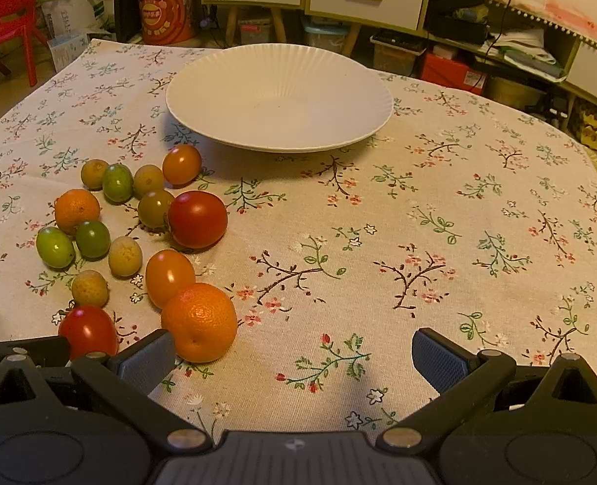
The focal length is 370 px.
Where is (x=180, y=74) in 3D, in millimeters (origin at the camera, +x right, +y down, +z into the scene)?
(-117, -168, 323)

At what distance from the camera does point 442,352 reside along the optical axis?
0.11 meters

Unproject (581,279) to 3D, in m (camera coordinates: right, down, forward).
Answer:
(0.236, 0.030, 0.236)

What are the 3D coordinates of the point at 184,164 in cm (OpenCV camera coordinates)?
(-9.0, -6.1, 27.4)

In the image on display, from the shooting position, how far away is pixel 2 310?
0.652ft

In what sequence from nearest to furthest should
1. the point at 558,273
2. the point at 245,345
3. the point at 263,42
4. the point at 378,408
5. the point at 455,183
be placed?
1. the point at 378,408
2. the point at 245,345
3. the point at 558,273
4. the point at 455,183
5. the point at 263,42

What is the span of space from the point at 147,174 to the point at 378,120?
0.20 metres

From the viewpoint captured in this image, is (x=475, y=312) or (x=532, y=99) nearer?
(x=475, y=312)

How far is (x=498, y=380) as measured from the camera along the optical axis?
7.1cm

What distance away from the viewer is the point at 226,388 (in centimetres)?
18.4

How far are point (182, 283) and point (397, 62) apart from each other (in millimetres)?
1193

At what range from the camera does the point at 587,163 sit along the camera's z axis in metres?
0.35

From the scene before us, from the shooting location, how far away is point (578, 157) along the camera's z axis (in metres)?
0.35

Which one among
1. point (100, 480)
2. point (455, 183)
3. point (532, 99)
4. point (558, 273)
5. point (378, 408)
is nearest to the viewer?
point (100, 480)

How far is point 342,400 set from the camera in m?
0.18

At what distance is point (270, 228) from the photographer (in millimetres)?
256

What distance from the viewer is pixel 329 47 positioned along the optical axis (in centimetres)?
115.7

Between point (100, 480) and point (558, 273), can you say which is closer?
point (100, 480)

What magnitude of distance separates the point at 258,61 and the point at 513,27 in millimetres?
1069

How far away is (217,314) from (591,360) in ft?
0.85

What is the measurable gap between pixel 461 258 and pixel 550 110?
113.3 cm

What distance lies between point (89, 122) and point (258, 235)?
258 millimetres

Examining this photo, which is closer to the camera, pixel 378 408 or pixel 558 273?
pixel 378 408
